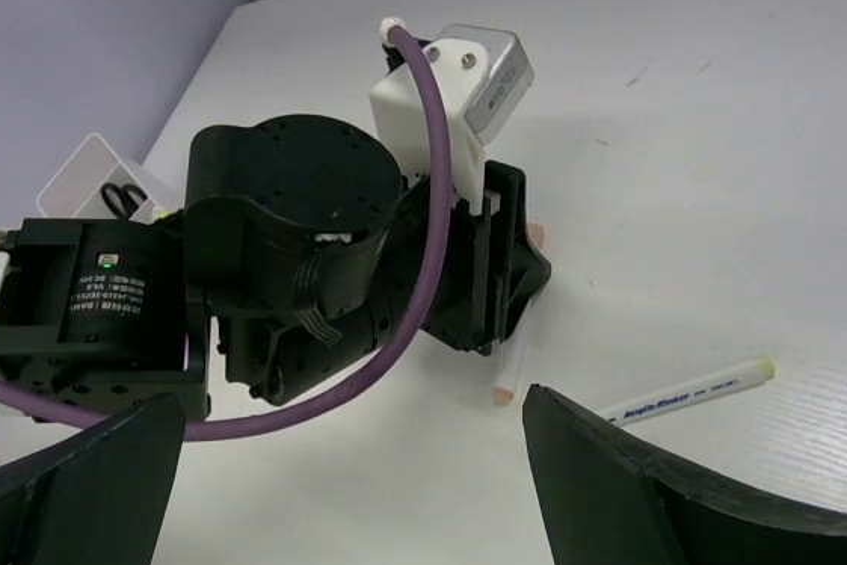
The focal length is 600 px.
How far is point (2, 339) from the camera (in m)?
0.203
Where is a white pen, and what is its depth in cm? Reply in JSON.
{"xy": [751, 373], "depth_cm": 28.4}
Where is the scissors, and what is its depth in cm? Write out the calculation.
Location: (123, 200)
Endpoints: (108, 183), (135, 210)
Size in pixels = sqrt((135 - 108)^2 + (210 - 183)^2) = 38 px
True size: about 3.6 cm
Distance = focal length * true size / size in pixels = 600 * 3.6 / 38 = 56.8 cm
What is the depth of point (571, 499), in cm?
11.4
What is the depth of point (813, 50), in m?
0.337
